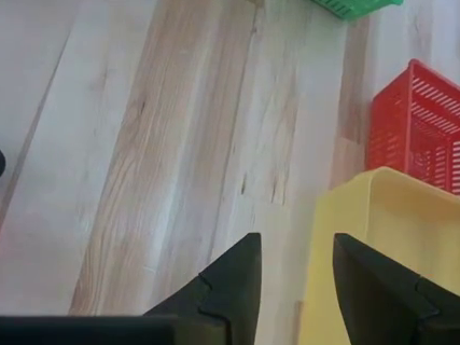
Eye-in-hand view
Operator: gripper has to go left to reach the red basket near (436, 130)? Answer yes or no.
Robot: no
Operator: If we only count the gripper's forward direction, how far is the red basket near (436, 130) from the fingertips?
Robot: ~28.5 cm
